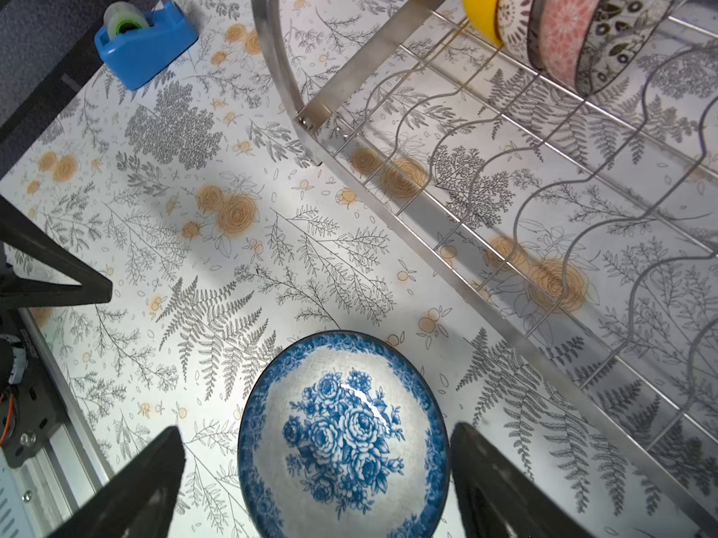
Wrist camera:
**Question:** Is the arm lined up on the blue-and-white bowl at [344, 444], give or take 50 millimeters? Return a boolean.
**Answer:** false

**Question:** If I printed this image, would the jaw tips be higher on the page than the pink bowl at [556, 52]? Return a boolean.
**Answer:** false

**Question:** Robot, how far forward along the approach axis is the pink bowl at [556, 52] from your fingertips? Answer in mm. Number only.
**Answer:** 178

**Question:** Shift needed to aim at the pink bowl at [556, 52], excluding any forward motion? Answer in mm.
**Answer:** 158 to the right / 118 up

